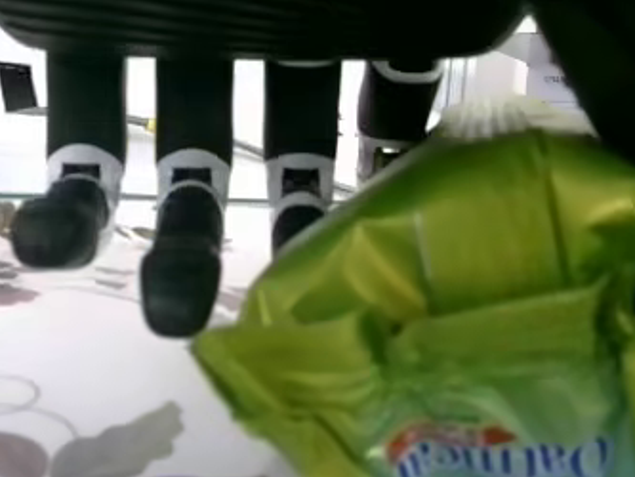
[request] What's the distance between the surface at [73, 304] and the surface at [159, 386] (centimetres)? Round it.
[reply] About 5 centimetres.
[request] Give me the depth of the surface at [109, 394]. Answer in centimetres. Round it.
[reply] About 11 centimetres.
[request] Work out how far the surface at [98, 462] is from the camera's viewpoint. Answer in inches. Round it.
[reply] About 4 inches.
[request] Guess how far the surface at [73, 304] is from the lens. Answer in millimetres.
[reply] About 162 millimetres.
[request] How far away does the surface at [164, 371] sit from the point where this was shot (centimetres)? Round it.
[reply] About 13 centimetres.
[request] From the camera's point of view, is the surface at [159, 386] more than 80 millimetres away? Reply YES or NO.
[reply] YES.
